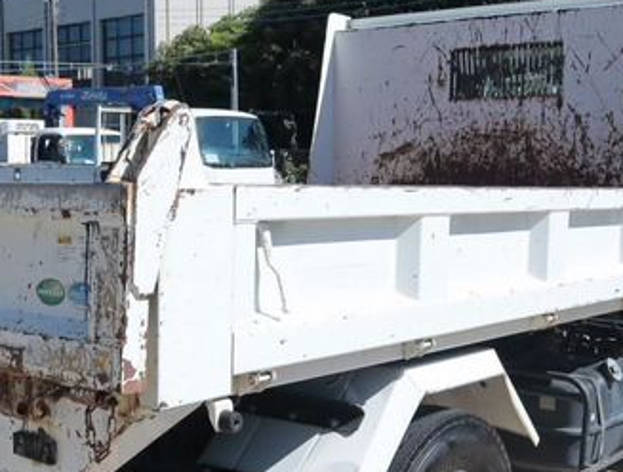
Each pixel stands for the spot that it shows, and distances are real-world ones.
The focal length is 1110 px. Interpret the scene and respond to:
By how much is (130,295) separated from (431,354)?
5.18ft

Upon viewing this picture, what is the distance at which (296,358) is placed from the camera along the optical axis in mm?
3061

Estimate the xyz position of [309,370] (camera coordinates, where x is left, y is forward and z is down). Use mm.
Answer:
(6, 3185, 388)

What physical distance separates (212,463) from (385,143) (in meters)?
3.75

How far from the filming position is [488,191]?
3.92 metres

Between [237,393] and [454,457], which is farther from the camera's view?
[454,457]

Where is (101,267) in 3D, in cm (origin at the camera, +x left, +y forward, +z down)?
(51, 266, 8)

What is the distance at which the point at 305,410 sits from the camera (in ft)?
11.4

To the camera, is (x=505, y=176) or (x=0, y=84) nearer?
(x=505, y=176)

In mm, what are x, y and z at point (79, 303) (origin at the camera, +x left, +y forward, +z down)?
(587, 2762, 171)

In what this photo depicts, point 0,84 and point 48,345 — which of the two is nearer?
point 48,345

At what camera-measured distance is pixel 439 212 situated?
11.8ft

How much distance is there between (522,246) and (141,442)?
73.1 inches

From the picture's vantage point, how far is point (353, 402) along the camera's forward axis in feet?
11.4

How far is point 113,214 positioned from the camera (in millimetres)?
2631

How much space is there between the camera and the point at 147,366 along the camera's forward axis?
8.76 ft

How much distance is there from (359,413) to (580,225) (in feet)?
5.25

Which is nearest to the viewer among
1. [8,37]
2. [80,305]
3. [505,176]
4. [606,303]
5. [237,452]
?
[80,305]

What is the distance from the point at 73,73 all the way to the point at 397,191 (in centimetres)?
6444

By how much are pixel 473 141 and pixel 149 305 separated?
4.25 meters

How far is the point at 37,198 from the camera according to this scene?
2.83 m

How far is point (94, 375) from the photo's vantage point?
2.66 metres

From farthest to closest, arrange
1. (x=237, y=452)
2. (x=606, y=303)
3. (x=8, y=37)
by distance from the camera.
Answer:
(x=8, y=37)
(x=606, y=303)
(x=237, y=452)
